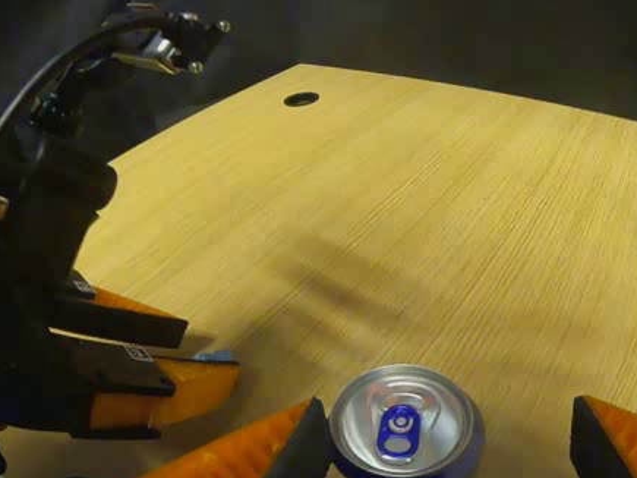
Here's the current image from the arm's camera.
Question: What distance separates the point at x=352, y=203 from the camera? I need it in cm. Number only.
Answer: 45.0

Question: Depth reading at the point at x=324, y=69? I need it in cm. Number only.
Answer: 75.5

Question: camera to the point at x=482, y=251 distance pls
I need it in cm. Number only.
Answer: 36.7

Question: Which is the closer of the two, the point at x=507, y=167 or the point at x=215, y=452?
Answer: point at x=215, y=452

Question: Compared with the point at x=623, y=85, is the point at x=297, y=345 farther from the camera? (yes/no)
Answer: No.

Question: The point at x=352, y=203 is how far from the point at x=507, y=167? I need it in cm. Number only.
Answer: 16.8

